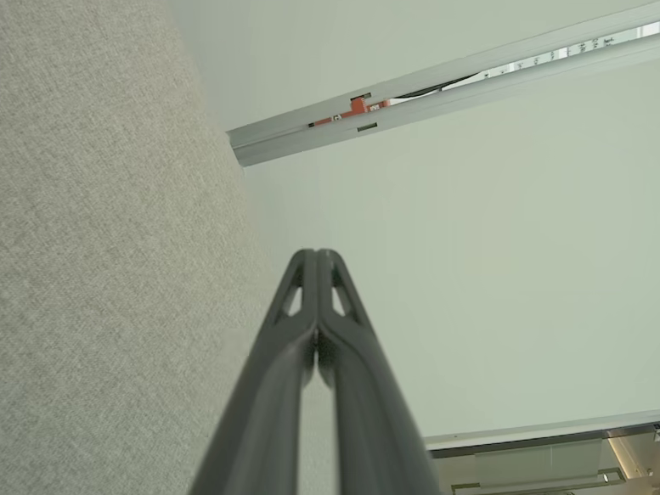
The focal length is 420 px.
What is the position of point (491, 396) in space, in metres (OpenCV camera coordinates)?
(0.422, 0.391, 1.113)

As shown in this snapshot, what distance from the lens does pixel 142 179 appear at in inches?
9.54

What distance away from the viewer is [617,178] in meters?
0.76

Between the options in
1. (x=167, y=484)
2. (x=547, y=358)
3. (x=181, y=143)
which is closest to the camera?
(x=167, y=484)

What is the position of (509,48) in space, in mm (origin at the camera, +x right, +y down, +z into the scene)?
(275, -305, 641)

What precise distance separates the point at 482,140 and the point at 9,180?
2.319 feet

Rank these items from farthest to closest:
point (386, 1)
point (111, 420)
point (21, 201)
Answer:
point (386, 1) > point (111, 420) > point (21, 201)

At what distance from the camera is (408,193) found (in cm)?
78.6

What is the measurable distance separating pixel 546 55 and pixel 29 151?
0.71 metres

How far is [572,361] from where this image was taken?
40.30 inches

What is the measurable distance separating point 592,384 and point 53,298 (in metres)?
1.23

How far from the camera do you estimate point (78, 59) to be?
0.21m

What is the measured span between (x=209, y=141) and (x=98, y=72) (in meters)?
0.13

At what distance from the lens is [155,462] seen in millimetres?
210

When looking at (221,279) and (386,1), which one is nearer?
(221,279)

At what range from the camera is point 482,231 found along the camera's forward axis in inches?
32.57

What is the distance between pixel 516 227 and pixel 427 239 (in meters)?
0.17

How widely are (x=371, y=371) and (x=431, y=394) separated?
1140 mm

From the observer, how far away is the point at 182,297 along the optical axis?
259mm

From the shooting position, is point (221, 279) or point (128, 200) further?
point (221, 279)

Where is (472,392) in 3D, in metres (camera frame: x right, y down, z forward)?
(0.371, 0.377, 1.105)

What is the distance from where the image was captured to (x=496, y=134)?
28.29 inches

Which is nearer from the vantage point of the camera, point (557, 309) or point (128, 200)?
point (128, 200)
